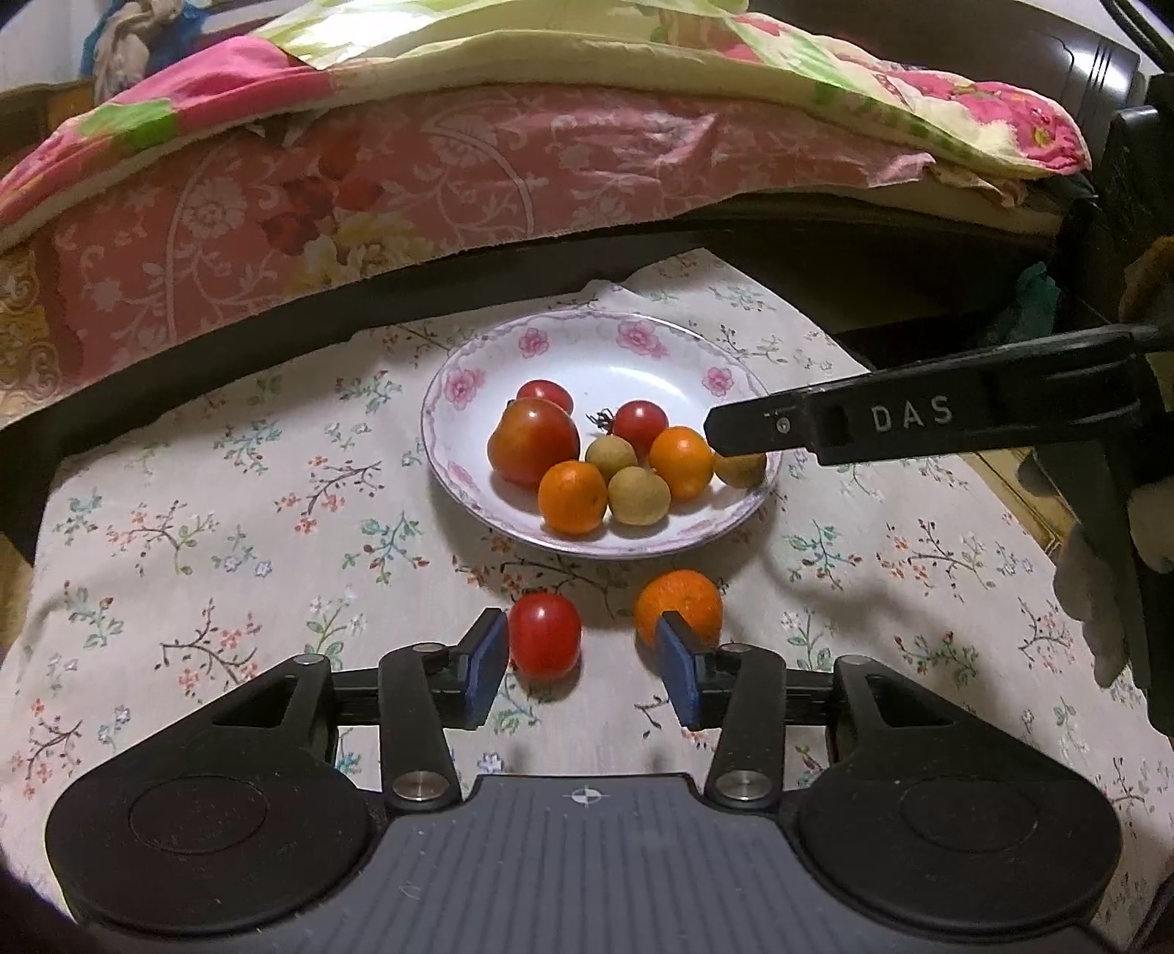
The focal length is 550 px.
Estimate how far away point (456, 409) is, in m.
0.284
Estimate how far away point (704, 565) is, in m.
0.248
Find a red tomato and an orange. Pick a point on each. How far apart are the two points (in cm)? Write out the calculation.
Red tomato: at (544, 621), depth: about 20.5 cm
Orange: at (682, 591), depth: about 21.4 cm
Gap in the image plane: about 5.5 cm
Depth gap = 21.4 - 20.5 = 0.9 cm
Distance = sqrt(gap in the image plane^2 + depth gap^2) = sqrt(5.5^2 + 0.9^2) = 5.6 cm
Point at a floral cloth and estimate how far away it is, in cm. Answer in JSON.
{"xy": [279, 518], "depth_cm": 25.0}
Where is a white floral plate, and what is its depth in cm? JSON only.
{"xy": [609, 359], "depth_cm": 33.4}
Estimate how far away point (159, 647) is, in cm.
19.3
